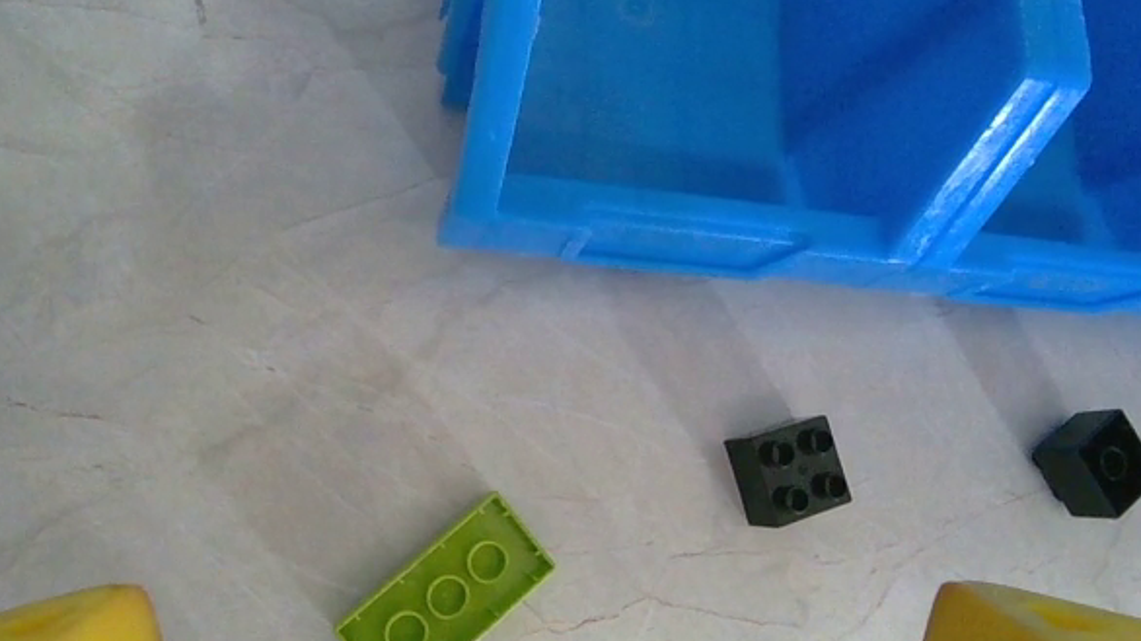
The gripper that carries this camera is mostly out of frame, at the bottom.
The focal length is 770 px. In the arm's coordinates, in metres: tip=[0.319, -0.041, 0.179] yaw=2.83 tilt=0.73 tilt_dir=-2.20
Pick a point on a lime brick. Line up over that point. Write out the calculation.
Lime brick: at (448, 599)
Spot straight below the gripper: (406, 565)
Gap right in the image ≈ 0.014 m
Gap up in the image ≈ -0.010 m
Image right, in the arm's axes = (cos(yaw), sin(yaw)) = (cos(2.83), sin(2.83)) = (-0.952, 0.307)
Image up, in the arm's axes = (-sin(yaw), cos(yaw)) = (-0.307, -0.952)
Move = gap right × image right + gap up × image up = 0.014 × (-0.952, 0.307) + (-0.010) × (-0.307, -0.952) = (-0.010, 0.014) m
New position = tip + move = (0.319, -0.041) + (-0.010, 0.014) = (0.309, -0.027) m
Length of the move = √((-0.010)² + 0.014²) = 0.017 m
Lined up to begin with (within 0.02 m)? 0.017 < 0.02, so yes
